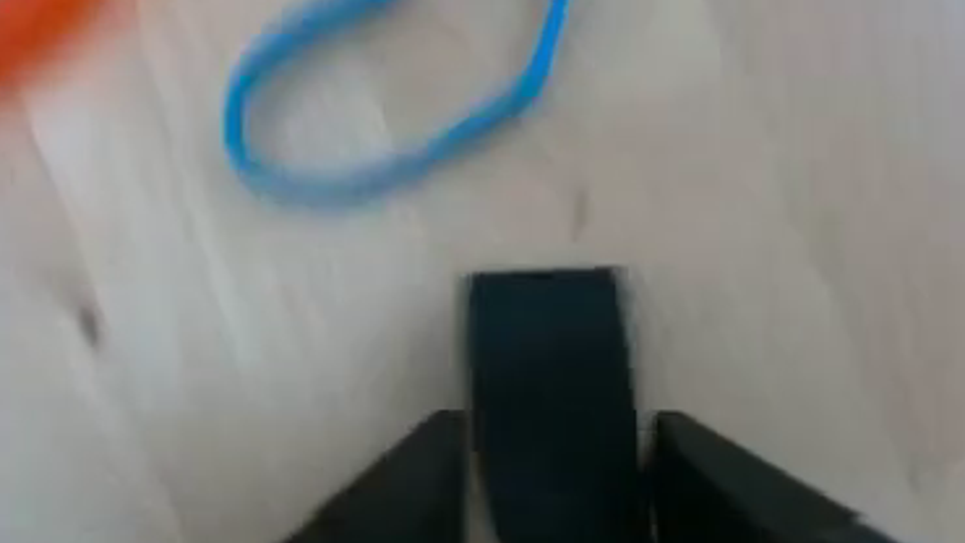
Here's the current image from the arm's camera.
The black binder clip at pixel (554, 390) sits 1.3 centimetres from the gripper's fingertips.
